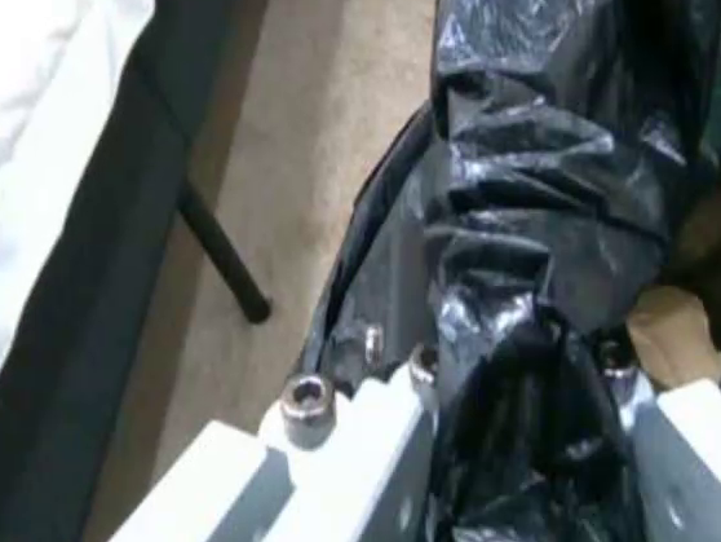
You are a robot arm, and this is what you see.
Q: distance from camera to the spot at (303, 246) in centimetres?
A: 77
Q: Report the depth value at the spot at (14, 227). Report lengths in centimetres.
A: 34
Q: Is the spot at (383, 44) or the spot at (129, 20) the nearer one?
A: spot at (129, 20)
